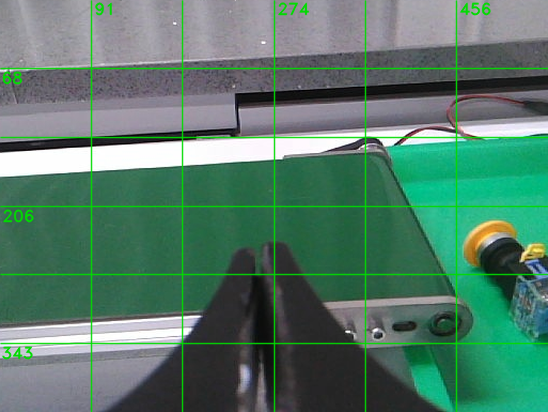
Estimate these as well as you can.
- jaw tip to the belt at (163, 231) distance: 0.189 meters
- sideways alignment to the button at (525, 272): Right 0.148 meters
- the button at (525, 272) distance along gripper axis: 0.149 meters
